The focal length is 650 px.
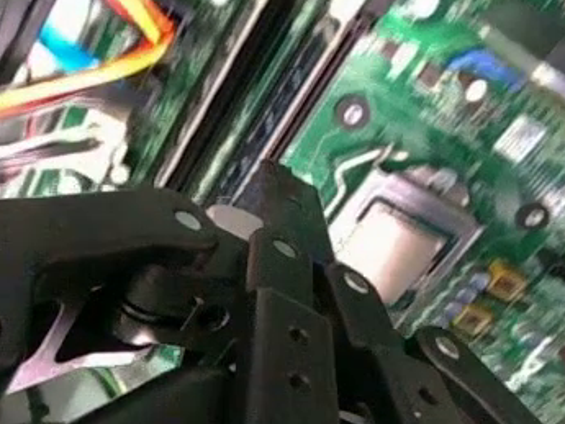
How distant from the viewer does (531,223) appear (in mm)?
232

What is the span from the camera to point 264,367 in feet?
0.274

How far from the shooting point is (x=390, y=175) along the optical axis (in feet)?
0.709

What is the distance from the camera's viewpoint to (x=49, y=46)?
158mm

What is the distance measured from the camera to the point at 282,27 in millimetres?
192

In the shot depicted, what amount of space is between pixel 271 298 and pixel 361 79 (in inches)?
4.75

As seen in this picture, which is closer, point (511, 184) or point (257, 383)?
point (257, 383)

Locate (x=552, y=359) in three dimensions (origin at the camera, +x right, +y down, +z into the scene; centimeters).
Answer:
(10.7, 5.9, 26.3)

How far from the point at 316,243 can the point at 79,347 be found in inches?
2.32

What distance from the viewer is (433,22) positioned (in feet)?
0.648

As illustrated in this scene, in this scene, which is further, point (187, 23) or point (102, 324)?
point (187, 23)

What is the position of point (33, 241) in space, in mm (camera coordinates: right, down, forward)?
(-35, 4, 90)

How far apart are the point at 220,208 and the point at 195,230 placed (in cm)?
2.2

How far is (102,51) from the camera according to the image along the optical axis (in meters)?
0.196

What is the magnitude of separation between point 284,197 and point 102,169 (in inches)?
2.68

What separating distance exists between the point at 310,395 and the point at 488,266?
0.171 metres

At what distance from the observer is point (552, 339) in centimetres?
25.8

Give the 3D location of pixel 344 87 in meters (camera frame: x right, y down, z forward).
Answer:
(0.019, -0.039, 0.207)

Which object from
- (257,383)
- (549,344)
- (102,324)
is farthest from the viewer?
(549,344)

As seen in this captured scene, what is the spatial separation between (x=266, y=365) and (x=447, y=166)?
0.152m

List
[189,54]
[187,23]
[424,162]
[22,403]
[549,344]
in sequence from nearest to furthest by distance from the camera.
[187,23] < [189,54] < [424,162] < [549,344] < [22,403]

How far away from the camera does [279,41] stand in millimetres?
195

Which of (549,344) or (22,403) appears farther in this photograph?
(22,403)
